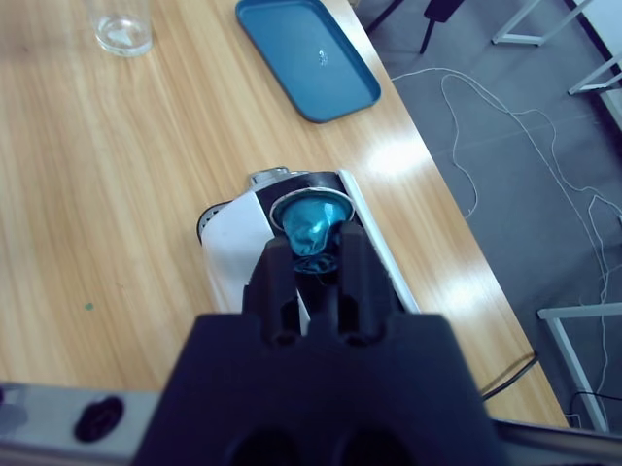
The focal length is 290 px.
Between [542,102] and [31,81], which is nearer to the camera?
[31,81]

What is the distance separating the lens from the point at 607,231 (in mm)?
2025

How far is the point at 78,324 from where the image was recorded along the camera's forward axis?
0.889 feet

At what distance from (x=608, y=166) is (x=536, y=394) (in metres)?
2.92

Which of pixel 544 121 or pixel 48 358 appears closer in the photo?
pixel 48 358

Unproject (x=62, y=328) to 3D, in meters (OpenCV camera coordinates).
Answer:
(-0.240, 0.077, 0.266)

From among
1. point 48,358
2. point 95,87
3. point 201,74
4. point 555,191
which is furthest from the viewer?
point 555,191

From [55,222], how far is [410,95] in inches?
71.40

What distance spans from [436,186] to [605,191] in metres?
2.65

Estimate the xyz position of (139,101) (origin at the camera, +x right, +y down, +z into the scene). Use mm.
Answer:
(-222, -180, 355)

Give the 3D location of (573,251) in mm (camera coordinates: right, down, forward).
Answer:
(1625, 35, 1815)

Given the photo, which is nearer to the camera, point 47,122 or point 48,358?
point 48,358

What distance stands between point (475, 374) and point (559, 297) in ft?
5.58

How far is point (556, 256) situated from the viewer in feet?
5.71

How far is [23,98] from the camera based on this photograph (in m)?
0.31

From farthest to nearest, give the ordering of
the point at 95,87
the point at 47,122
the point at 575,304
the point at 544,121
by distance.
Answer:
the point at 544,121 > the point at 575,304 > the point at 95,87 > the point at 47,122

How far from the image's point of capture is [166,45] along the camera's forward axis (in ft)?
1.28

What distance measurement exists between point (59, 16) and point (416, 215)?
0.56 meters

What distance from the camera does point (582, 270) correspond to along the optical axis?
1.79 metres

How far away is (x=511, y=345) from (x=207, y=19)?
681 millimetres

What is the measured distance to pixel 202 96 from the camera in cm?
38.8

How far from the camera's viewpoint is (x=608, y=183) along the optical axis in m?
2.24

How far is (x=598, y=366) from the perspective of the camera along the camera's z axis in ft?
5.18
